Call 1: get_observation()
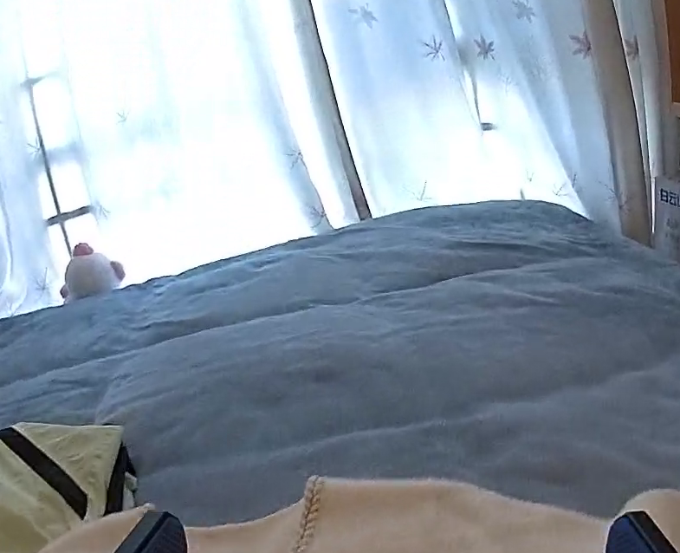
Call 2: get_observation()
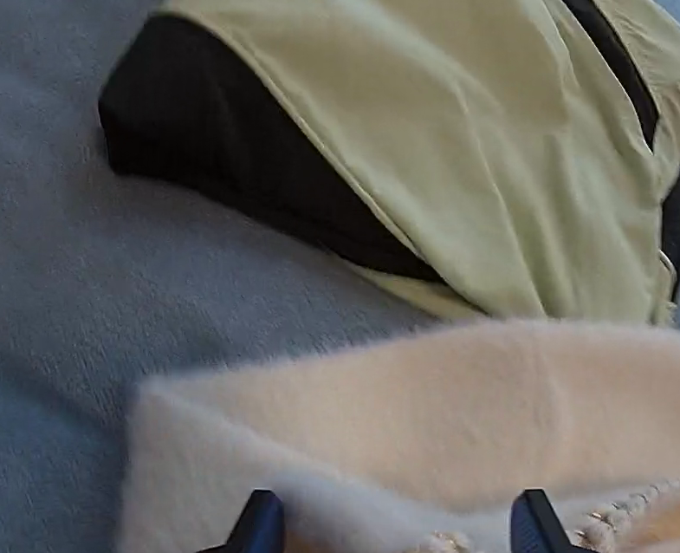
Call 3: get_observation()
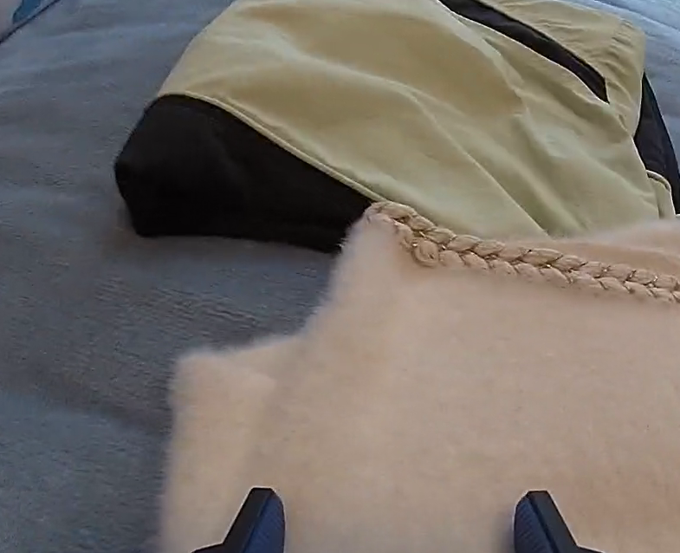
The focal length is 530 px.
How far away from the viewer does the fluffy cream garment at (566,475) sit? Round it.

12 centimeters

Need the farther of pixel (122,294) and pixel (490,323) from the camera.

Pixel (122,294)

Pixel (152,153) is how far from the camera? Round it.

21 centimeters

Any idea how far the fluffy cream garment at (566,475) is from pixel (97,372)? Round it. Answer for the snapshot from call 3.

15 centimeters

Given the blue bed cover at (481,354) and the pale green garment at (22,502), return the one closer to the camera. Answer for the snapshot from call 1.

The pale green garment

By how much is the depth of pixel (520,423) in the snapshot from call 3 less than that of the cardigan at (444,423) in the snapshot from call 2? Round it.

3 centimeters

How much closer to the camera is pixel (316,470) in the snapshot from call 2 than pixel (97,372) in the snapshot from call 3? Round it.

3 centimeters

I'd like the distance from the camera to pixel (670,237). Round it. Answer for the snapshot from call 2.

23 centimeters

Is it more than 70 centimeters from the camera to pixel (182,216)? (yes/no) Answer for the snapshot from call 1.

Yes

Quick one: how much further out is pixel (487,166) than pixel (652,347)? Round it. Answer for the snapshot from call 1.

69 centimeters

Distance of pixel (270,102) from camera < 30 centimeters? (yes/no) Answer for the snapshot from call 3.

Yes

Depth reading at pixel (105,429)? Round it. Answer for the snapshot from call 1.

55 centimeters

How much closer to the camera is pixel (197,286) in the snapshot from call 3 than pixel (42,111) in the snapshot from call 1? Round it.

99 centimeters

